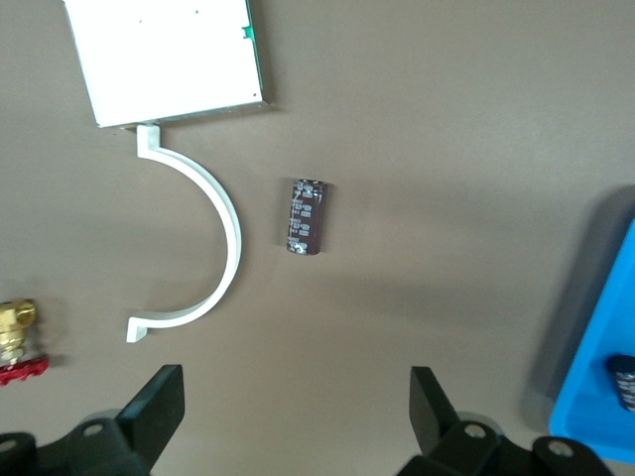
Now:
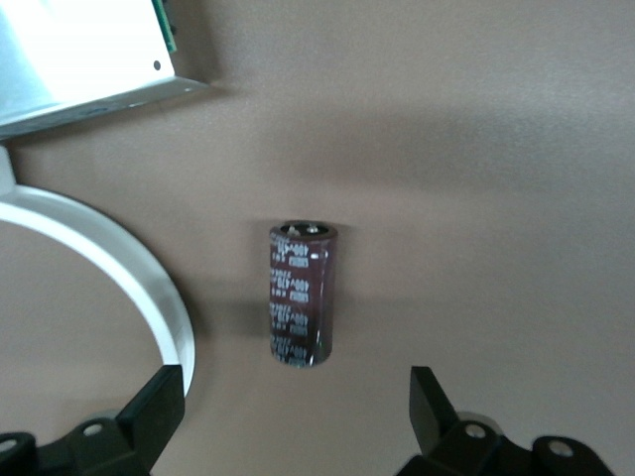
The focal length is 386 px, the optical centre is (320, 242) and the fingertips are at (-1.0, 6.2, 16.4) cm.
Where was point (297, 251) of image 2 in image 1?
[307, 189]
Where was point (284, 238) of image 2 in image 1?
[301, 182]
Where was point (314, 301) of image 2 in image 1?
[313, 217]
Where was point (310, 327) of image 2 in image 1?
[310, 231]
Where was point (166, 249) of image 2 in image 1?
[232, 188]
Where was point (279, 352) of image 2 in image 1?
[291, 246]
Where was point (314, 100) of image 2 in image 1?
[321, 117]
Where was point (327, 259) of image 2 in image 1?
[322, 195]
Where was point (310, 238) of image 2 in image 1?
[314, 183]
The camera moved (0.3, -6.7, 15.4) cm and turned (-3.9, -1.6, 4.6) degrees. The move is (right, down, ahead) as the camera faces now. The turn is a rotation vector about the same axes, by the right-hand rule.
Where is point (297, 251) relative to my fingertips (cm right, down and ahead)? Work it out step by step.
In image 1: (307, 189)
Lens distortion: small
Without the rotation = (307, 189) rotated by (3.9, 1.6, -4.6) degrees = (312, 163)
Parallax in y = 163 - 251 = -88 px
Pixels from centre = 163 - 242 = -79 px
Depth = (focal length * move down - pixels from centre * move ahead) / parallax = (386 * (-6.7) - (-79) * 15.4) / (-88) = (-2586.2 - (-1216.6)) / (-88) = -1369.6 / (-88) = 15.6 cm
Right of the camera = (x - centre x) * depth / focal length = (297 - 320) * 15.6 / 386 = -0.9 cm
Down from the camera = (y - centre y) * depth / focal length = (251 - 242) * 15.6 / 386 = 0.4 cm
From the fingertips = (right, down, depth) - fingertips = (-0.9, 0.4, 15.6) - (-1.0, 6.2, 16.4) = (0.1, -5.8, -0.8) cm
Between the fingers? no
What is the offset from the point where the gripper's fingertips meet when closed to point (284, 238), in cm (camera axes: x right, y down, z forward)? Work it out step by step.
In image 1: (301, 182)
Lens distortion: small
Without the rotation = (301, 182) rotated by (3.9, 1.6, -4.6) degrees = (306, 156)
Parallax in y = 156 - 238 = -82 px
Pixels from centre = 156 - 242 = -86 px
Depth = (focal length * move down - pixels from centre * move ahead) / parallax = (386 * (-6.7) - (-86) * 15.4) / (-82) = (-2586.2 - (-1324.4)) / (-82) = -1261.8 / (-82) = 15.4 cm
Right of the camera = (x - centre x) * depth / focal length = (284 - 320) * 15.4 / 386 = -1.4 cm
Down from the camera = (y - centre y) * depth / focal length = (238 - 242) * 15.4 / 386 = -0.2 cm
From the fingertips = (right, down, depth) - fingertips = (-1.4, -0.2, 15.4) - (-1.0, 6.2, 16.4) = (-0.4, -6.4, -1.0) cm
Between the fingers? no
